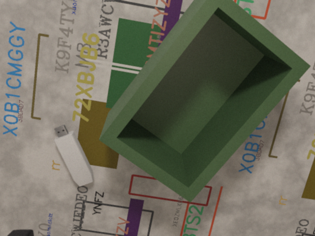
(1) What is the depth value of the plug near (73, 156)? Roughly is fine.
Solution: 27 centimetres
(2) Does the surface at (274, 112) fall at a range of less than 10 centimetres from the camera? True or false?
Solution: False
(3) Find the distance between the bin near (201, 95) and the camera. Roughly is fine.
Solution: 26 centimetres
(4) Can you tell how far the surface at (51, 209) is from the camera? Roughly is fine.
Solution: 29 centimetres
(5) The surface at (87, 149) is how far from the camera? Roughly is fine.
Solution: 28 centimetres
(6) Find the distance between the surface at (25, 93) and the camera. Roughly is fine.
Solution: 26 centimetres
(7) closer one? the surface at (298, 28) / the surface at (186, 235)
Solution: The surface at (298, 28)
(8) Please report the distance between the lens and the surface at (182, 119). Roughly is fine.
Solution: 27 centimetres
